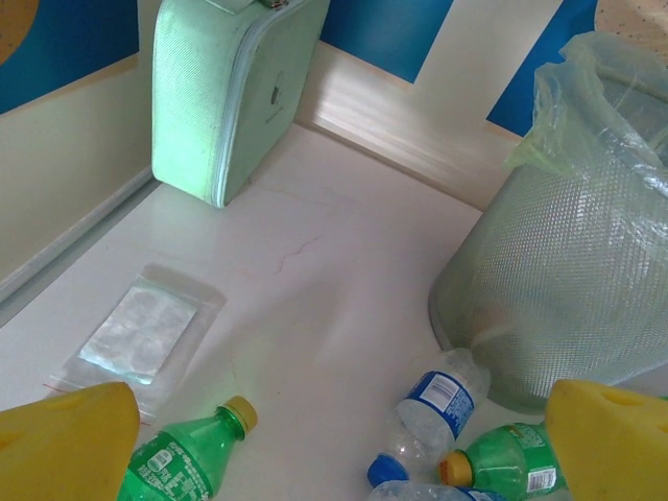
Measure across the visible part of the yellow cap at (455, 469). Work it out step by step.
Physical size ≈ 2.7 cm
Endpoints: (438, 469), (471, 469)
Size in pixels = 471 − 438 = 33 px
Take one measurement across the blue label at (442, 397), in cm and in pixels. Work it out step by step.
Physical size ≈ 5.2 cm
Endpoints: (420, 380), (467, 418)
Size in pixels = √((467 − 420)² + (418 − 380)²) = 60 px
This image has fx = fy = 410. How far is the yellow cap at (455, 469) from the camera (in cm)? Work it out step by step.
Depth = focal length × physical size ÷ size in pixels = 410 × 2.7 ÷ 33 = 33.5 cm
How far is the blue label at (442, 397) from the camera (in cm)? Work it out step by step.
Depth = focal length × physical size ÷ size in pixels = 410 × 5.2 ÷ 60 = 35.5 cm
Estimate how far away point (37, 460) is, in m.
0.065
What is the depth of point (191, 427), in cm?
29.7
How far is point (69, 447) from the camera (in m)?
0.072
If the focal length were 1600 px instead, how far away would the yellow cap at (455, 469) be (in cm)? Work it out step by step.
Depth = focal length × physical size ÷ size in pixels = 1600 × 2.7 ÷ 33 = 130.9 cm
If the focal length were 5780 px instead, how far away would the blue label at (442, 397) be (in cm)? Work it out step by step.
Depth = focal length × physical size ÷ size in pixels = 5780 × 5.2 ÷ 60 = 500.9 cm
